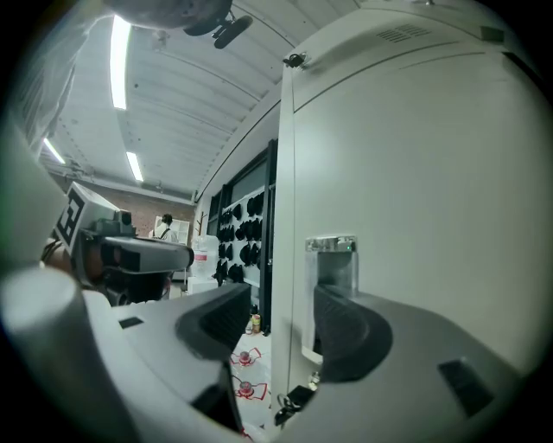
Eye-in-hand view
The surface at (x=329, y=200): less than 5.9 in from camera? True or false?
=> true
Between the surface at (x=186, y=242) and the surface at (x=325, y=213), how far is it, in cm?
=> 461.6 cm
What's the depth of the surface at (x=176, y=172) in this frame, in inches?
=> 104.8 in
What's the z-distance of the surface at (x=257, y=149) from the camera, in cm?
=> 173.7 cm
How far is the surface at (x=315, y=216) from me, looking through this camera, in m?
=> 0.110 m
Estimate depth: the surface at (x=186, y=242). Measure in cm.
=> 353.5 cm
